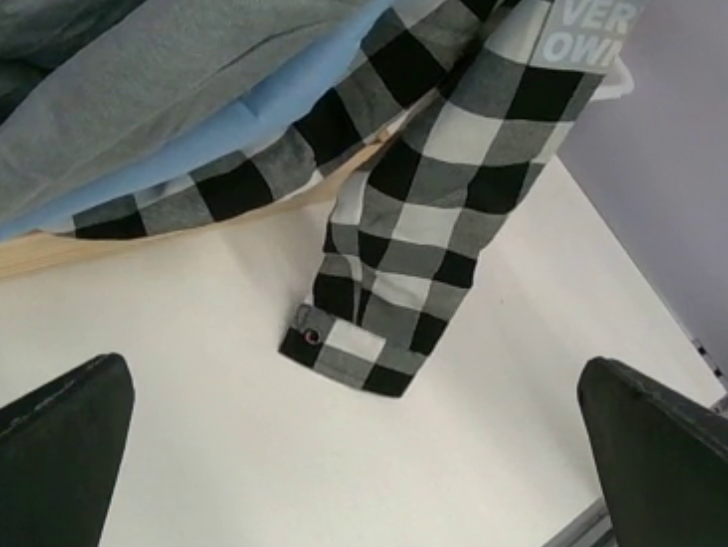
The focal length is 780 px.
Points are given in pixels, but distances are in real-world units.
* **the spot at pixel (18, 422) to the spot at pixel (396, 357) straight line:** 0.462 meters.
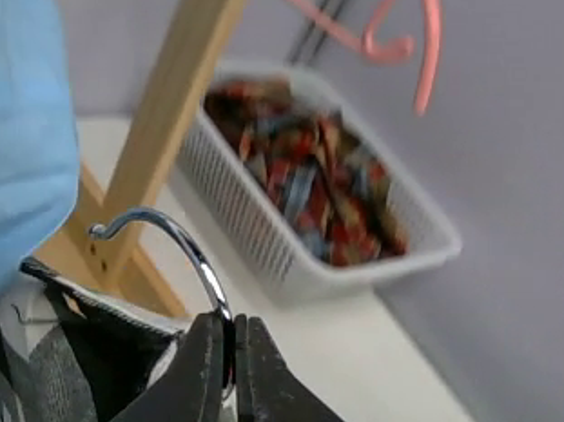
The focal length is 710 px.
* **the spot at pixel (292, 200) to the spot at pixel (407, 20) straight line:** 0.304 meters.
